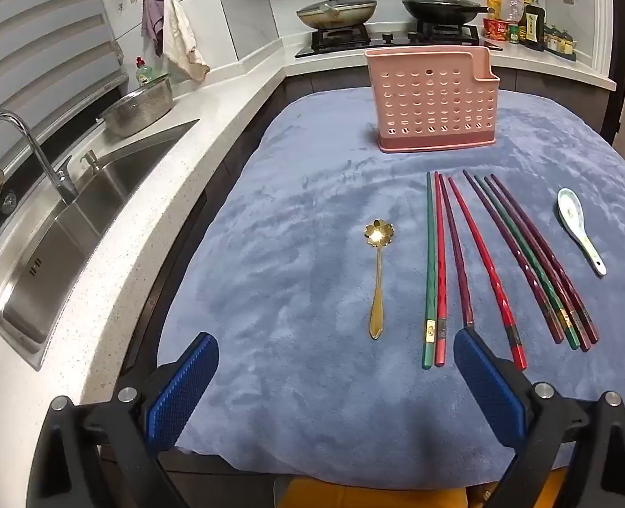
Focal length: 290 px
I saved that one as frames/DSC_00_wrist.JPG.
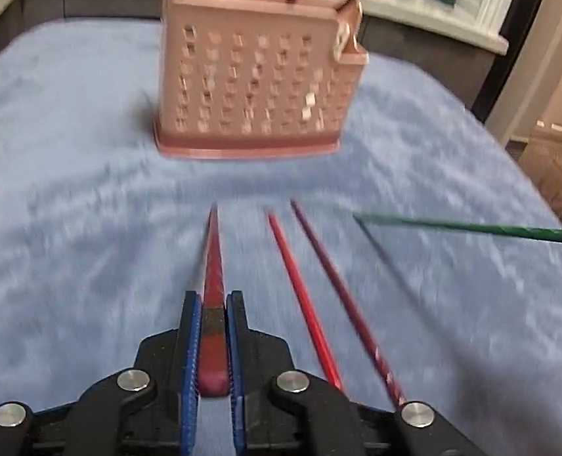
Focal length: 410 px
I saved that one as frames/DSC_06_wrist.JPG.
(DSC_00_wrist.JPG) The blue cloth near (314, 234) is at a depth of 12.0 inches.
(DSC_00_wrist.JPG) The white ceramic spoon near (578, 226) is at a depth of 8.5 inches.
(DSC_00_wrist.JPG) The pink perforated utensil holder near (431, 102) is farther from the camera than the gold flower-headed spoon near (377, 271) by 2.3 inches.
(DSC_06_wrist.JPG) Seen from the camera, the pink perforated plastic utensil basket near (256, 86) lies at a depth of 12.7 inches.
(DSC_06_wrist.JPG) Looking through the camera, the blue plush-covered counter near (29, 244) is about 9.5 inches away.
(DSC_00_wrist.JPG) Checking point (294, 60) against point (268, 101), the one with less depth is point (268, 101).
